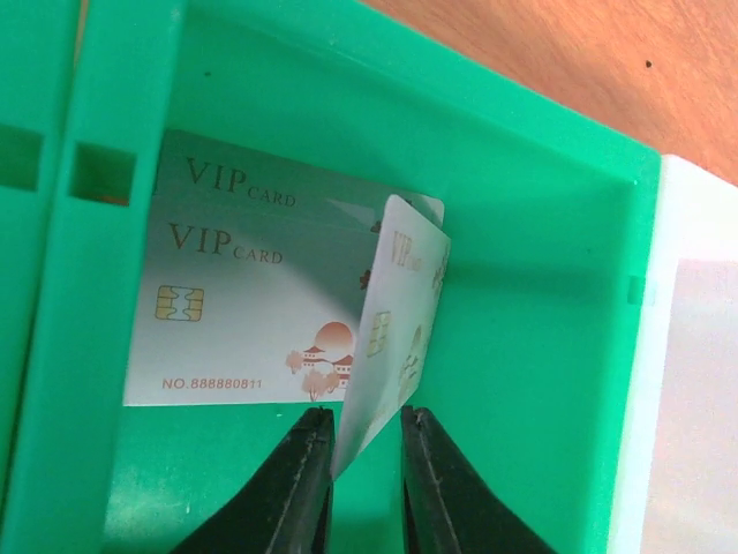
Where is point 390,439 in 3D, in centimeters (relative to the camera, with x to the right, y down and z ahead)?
(0.9, 6.1, 16.6)

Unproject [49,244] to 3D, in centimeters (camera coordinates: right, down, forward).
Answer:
(-3.7, -0.3, 5.2)

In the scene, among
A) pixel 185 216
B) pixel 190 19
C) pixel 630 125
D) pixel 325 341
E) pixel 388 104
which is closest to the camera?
pixel 190 19

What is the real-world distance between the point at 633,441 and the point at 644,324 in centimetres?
2.9

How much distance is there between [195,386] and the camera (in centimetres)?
12.2

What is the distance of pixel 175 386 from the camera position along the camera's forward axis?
0.120 metres

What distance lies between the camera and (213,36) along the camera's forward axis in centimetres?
6.7

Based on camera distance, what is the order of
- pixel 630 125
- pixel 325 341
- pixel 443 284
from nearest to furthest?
pixel 325 341
pixel 443 284
pixel 630 125

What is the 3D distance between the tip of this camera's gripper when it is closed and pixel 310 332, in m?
0.048

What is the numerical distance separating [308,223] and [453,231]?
5.4cm

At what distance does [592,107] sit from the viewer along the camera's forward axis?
21.6 cm

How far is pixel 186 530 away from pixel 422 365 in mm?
90

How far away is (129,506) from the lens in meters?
0.126

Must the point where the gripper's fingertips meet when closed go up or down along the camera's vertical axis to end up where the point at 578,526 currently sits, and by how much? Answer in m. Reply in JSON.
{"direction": "down", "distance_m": 0.026}

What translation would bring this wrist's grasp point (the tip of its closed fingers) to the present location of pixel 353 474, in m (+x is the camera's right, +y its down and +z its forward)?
(-0.005, 0.038, 0.065)

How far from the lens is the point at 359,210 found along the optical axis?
0.142m

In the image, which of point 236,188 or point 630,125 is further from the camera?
point 630,125

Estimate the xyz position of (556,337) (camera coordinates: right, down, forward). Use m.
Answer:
(0.051, 0.017, 0.119)

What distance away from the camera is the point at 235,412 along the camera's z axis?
139 mm

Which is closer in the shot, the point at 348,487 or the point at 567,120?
the point at 567,120

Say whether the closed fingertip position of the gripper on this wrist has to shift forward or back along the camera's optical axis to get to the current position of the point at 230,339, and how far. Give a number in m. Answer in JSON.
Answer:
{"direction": "forward", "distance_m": 0.031}

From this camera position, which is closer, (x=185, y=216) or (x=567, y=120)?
(x=567, y=120)

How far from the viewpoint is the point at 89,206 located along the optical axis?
2.13 inches

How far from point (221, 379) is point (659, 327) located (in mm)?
115

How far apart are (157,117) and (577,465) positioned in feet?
0.375

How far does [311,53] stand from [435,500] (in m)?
0.068

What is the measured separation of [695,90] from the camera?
257mm
